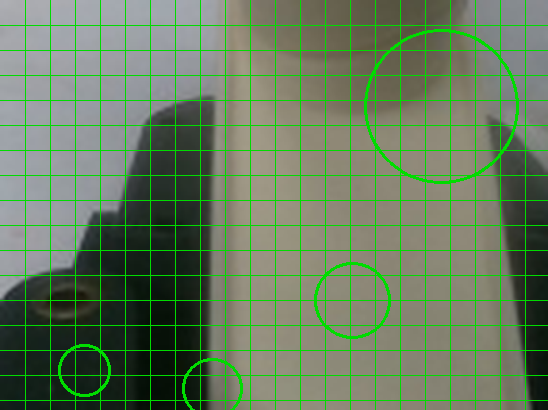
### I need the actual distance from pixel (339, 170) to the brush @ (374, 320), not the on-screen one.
1.6 centimeters

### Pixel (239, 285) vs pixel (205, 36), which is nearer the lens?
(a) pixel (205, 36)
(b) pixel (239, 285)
(b) pixel (239, 285)

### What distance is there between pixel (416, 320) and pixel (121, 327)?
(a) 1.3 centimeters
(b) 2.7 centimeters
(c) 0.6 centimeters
(b) 2.7 centimeters

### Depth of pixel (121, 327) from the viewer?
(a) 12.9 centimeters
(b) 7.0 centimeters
(b) 7.0 centimeters

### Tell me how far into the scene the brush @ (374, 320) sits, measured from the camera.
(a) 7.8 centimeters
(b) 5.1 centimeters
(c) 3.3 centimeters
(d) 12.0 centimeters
(a) 7.8 centimeters

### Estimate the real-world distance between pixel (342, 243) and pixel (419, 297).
0.9 centimeters

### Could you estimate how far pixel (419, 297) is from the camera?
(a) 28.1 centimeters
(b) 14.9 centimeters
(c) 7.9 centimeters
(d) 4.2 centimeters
(c) 7.9 centimeters

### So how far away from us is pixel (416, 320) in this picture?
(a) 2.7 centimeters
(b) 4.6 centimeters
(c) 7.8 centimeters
(c) 7.8 centimeters

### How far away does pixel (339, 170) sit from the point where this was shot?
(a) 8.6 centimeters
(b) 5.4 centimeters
(a) 8.6 centimeters

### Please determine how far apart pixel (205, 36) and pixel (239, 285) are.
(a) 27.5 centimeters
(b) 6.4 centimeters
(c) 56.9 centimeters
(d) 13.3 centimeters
(d) 13.3 centimeters

